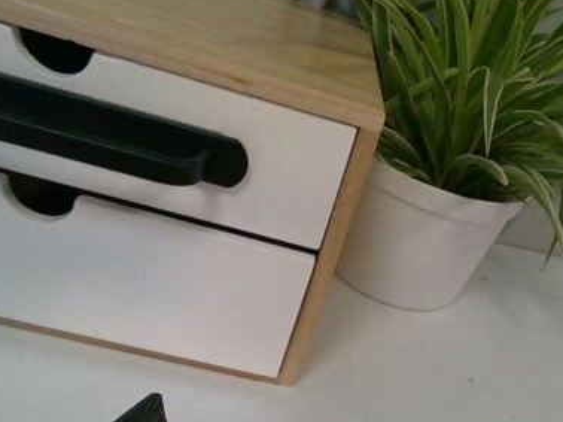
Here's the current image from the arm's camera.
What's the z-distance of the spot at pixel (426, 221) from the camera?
48 cm
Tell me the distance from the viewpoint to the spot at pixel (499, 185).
49 cm
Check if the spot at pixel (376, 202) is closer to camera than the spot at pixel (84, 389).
no
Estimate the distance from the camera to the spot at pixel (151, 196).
35 cm
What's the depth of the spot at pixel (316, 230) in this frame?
35 cm
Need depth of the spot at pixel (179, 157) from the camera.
33 cm
